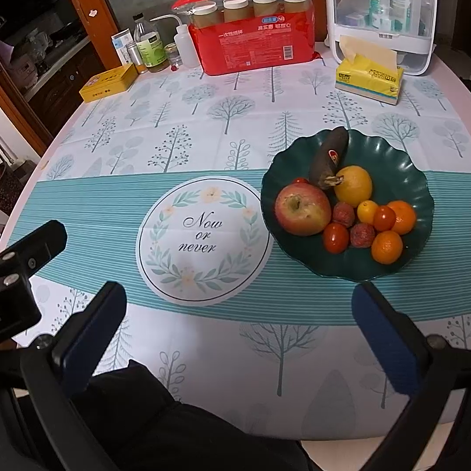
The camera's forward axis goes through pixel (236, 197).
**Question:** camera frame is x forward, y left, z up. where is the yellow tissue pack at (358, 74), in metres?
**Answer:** (0.447, -0.237, 0.259)

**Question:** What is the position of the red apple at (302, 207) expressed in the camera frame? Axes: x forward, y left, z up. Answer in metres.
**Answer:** (0.296, -0.072, -0.002)

